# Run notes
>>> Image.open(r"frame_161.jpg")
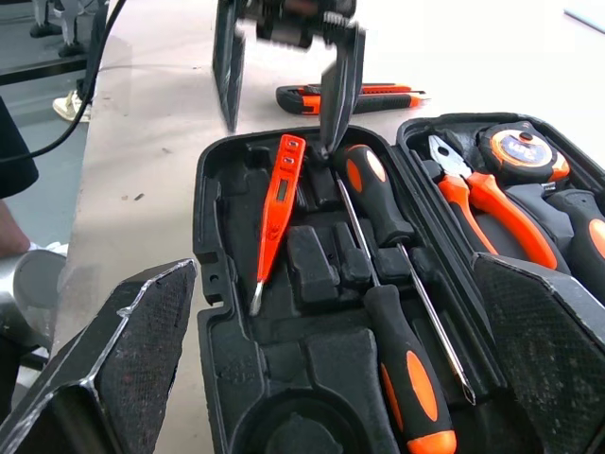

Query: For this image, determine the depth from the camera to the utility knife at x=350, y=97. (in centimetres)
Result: 23.8
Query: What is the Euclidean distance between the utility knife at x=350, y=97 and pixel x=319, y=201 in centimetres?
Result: 7.0
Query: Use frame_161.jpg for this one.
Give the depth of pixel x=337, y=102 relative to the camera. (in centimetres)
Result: 23.6
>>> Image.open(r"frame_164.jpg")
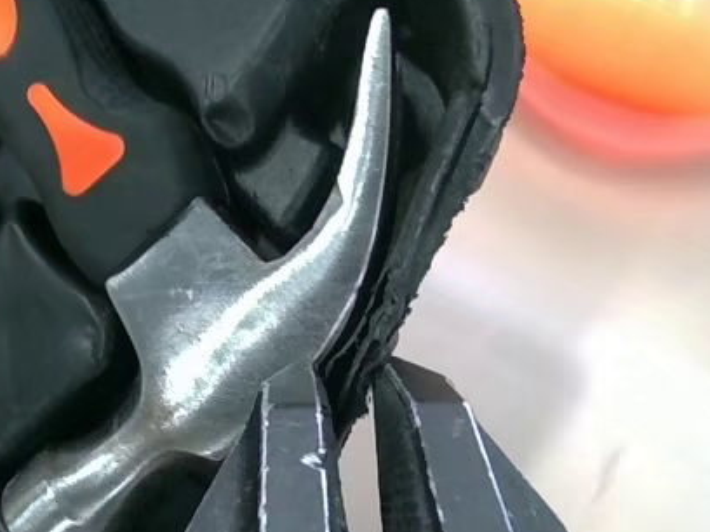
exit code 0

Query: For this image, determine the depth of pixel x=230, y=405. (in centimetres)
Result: 10.4
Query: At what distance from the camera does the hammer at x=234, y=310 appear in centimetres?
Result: 10.4
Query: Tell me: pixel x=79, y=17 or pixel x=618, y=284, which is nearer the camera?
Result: pixel x=79, y=17
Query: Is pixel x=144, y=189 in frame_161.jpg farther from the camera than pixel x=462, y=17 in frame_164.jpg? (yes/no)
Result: Yes.
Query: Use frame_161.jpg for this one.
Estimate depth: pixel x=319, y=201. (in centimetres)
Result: 25.2
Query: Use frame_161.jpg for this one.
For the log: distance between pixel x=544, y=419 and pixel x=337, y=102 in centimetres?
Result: 20.4
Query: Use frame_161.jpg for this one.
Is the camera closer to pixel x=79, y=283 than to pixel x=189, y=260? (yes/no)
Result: No.
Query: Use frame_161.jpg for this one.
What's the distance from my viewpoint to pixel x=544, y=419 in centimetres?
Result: 7.0
